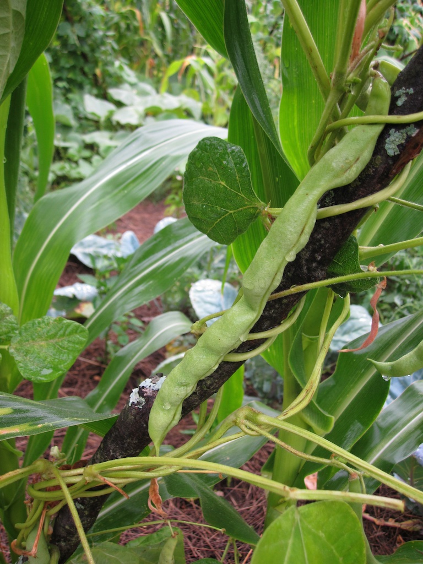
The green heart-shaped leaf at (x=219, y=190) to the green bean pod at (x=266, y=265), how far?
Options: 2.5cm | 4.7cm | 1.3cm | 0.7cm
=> 4.7cm
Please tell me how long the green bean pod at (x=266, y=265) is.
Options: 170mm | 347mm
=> 170mm
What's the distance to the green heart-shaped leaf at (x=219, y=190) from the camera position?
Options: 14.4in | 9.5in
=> 9.5in
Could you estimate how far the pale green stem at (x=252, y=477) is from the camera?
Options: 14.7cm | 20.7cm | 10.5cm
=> 20.7cm
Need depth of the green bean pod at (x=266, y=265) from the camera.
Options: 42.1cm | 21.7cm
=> 21.7cm
